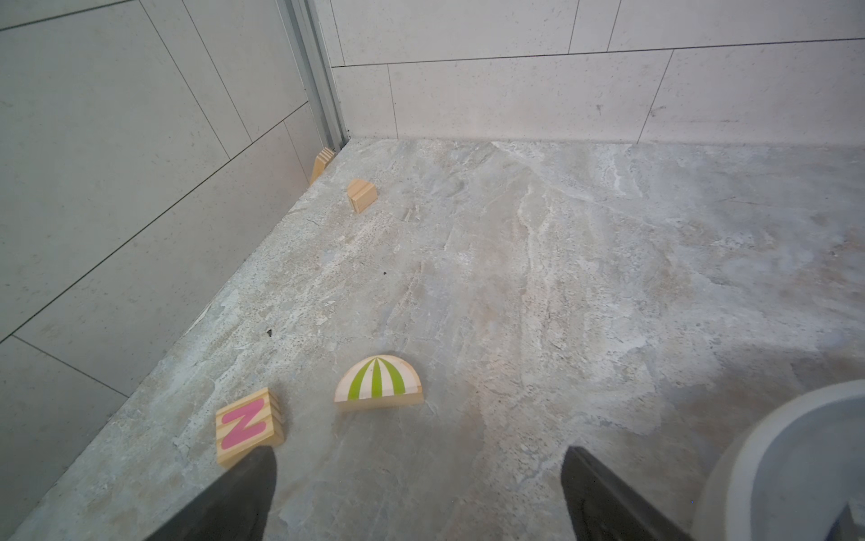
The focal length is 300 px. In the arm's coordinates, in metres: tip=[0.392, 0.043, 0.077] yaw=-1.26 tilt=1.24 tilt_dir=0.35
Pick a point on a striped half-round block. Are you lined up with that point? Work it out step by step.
Striped half-round block: pixel (383, 382)
Where the gripper would land if lowered vertically: (431, 511)
Offset right in the picture ≈ -0.024 m
Offset up in the picture ≈ 0.055 m
Picture right, in the arm's axes = (cos(yaw), sin(yaw)) = (cos(-1.26), sin(-1.26)) = (0.306, -0.952)
Picture up, in the arm's axes = (-sin(yaw), cos(yaw)) = (0.952, 0.306)
Move = offset right · picture right + offset up · picture up = -0.024 · (0.306, -0.952) + 0.055 · (0.952, 0.306) = (0.045, 0.040) m
New position = tip + move = (0.392, 0.043) + (0.045, 0.040) = (0.437, 0.083) m
Distance to move = √(0.045² + 0.040²) = 0.060 m
Lined up (within 0.02 m)? 0.060 ≥ 0.02, so no
